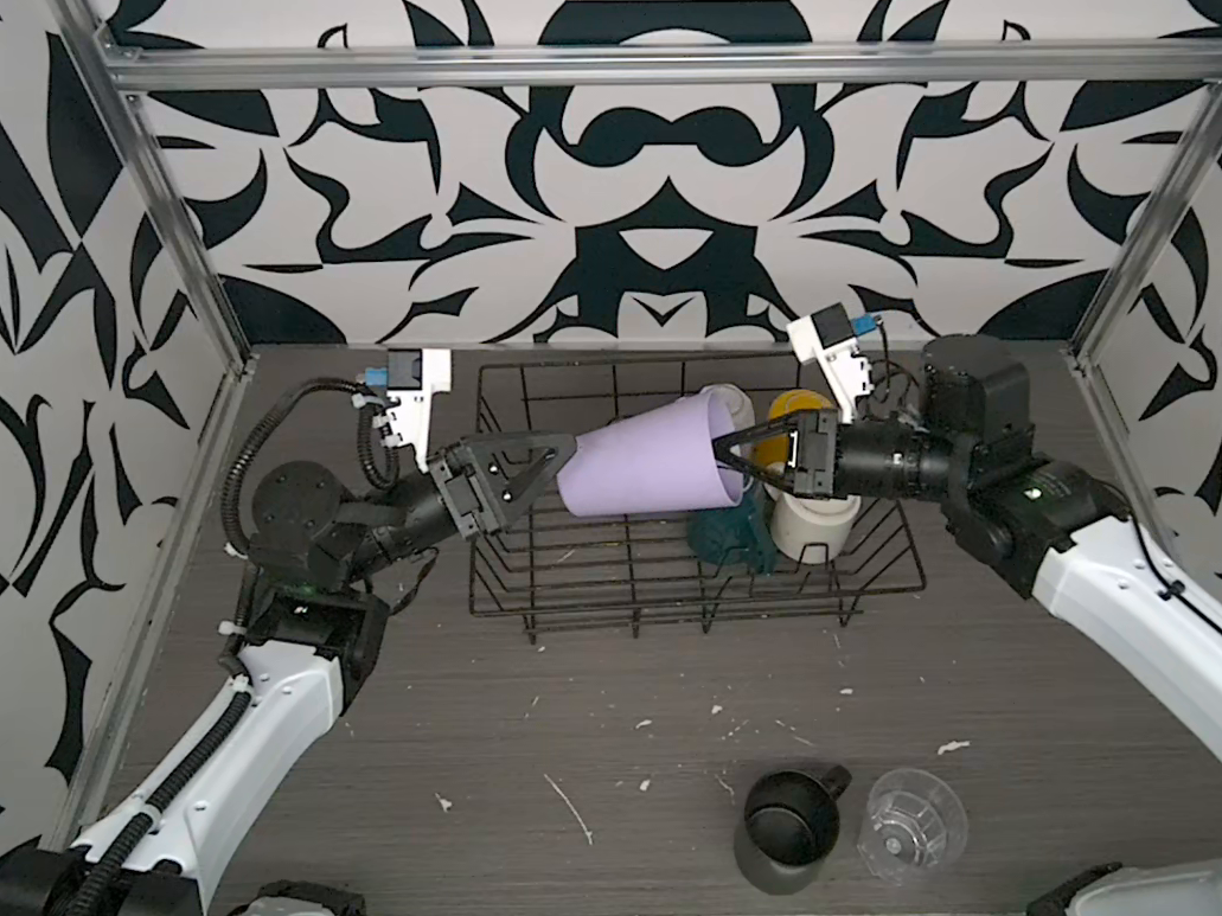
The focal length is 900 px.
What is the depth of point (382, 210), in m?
1.122
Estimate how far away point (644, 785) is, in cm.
86.3
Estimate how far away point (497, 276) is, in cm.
118.8
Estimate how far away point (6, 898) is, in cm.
41.1
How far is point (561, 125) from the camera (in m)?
1.036
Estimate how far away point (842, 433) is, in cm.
64.9
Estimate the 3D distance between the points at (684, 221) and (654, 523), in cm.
38.4
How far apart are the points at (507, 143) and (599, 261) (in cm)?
19.5
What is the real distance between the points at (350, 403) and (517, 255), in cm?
57.0
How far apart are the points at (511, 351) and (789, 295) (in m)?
0.393
